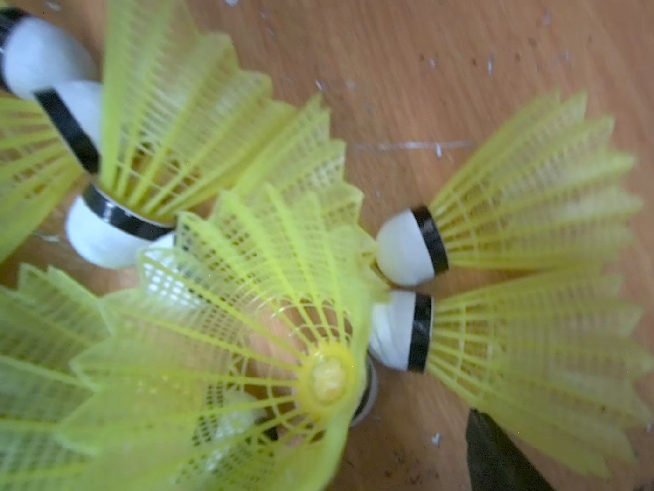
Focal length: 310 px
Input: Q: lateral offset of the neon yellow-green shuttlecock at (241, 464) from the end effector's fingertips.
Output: 3.0 centimetres to the left
